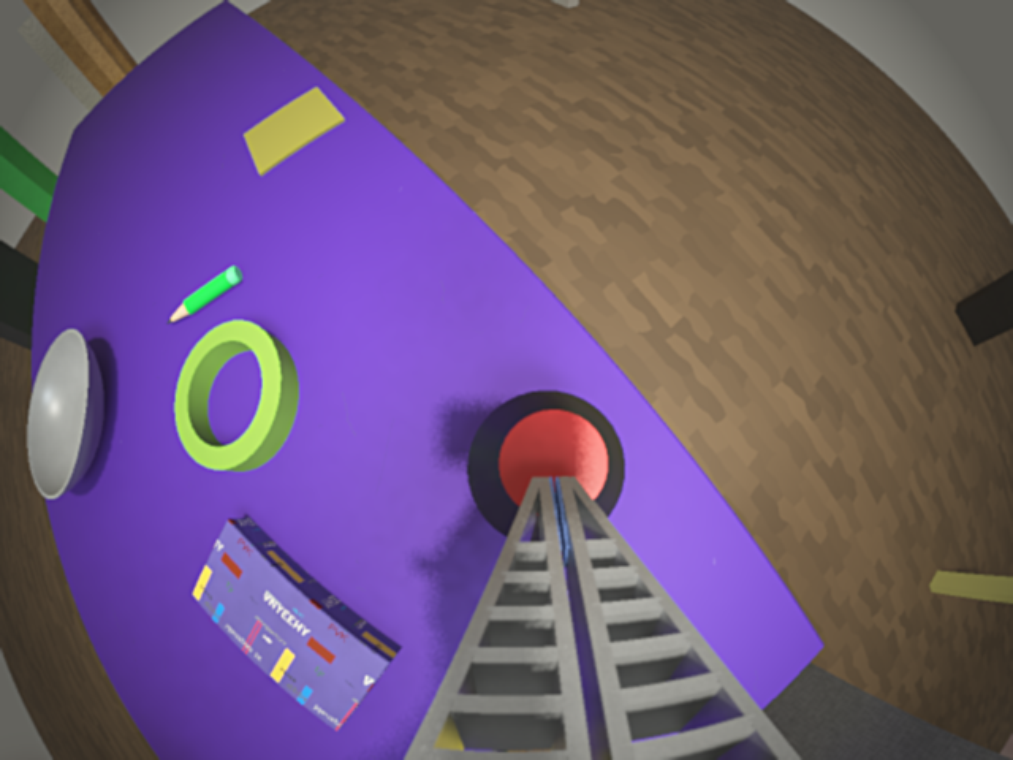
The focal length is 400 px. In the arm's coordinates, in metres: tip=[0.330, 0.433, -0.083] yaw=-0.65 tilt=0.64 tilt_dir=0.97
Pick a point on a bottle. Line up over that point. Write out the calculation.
Bottle: pixel (543, 455)
Where the gripper would land, going straight down: (550, 486)
Offset right in the picture ~ -0.002 m
Offset up in the picture ~ 0.009 m
Picture right, in the arm's axes = (cos(yaw), sin(yaw)) = (cos(-0.65), sin(-0.65)) = (0.796, -0.605)
Picture up, in the arm's axes = (-sin(yaw), cos(yaw)) = (0.605, 0.796)
Move = offset right * picture right + offset up * picture up = -0.002 * (0.796, -0.605) + 0.009 * (0.605, 0.796) = (0.004, 0.008) m
Target = tip + move = (0.330, 0.433) + (0.004, 0.008) = (0.334, 0.441) m
Length of the move = sqrt(0.004**2 + 0.008**2) = 0.009 m
Lined up already (within 0.02 m)? 0.009 < 0.02, so yes
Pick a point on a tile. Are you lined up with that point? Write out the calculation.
Tile: pixel (292, 129)
Where the gripper would land, going straight down: (550, 486)
Offset right in the picture ~ -0.242 m
Offset up in the picture ~ 0.336 m
Picture right, in the arm's axes = (cos(yaw), sin(yaw)) = (cos(-0.65), sin(-0.65)) = (0.796, -0.605)
Picture up, in the arm's axes = (-sin(yaw), cos(yaw)) = (0.605, 0.796)
Move = offset right * picture right + offset up * picture up = -0.242 * (0.796, -0.605) + 0.336 * (0.605, 0.796) = (0.011, 0.414) m
Target = tip + move = (0.330, 0.433) + (0.011, 0.414) = (0.341, 0.847) m
Length of the move = sqrt(0.011**2 + 0.414**2) = 0.414 m
Lined up (within 0.02 m)? 0.414 >= 0.02, so no
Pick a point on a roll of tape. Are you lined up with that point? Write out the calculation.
Roll of tape: pixel (271, 410)
Where the gripper would land, going straight down: (550, 486)
Offset right in the picture ~ -0.166 m
Offset up in the picture ~ 0.038 m
Picture right, in the arm's axes = (cos(yaw), sin(yaw)) = (cos(-0.65), sin(-0.65)) = (0.796, -0.605)
Picture up, in the arm's axes = (-sin(yaw), cos(yaw)) = (0.605, 0.796)
Move = offset right * picture right + offset up * picture up = -0.166 * (0.796, -0.605) + 0.038 * (0.605, 0.796) = (-0.109, 0.131) m
Target = tip + move = (0.330, 0.433) + (-0.109, 0.131) = (0.221, 0.564) m
Length of the move = sqrt((-0.109)**2 + 0.131**2) = 0.170 m
Lined up (within 0.02 m)? 0.170 >= 0.02, so no
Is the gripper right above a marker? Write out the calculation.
Marker: pixel (208, 293)
Where the gripper would land, going straight down: (550, 486)
Offset right in the picture ~ -0.265 m
Offset up in the picture ~ 0.137 m
Picture right, in the arm's axes = (cos(yaw), sin(yaw)) = (cos(-0.65), sin(-0.65)) = (0.796, -0.605)
Picture up, in the arm's axes = (-sin(yaw), cos(yaw)) = (0.605, 0.796)
Move = offset right * picture right + offset up * picture up = -0.265 * (0.796, -0.605) + 0.137 * (0.605, 0.796) = (-0.128, 0.269) m
Target = tip + move = (0.330, 0.433) + (-0.128, 0.269) = (0.202, 0.702) m
Length of the move = sqrt((-0.128)**2 + 0.269**2) = 0.298 m
Lined up (within 0.02 m)? 0.298 >= 0.02, so no
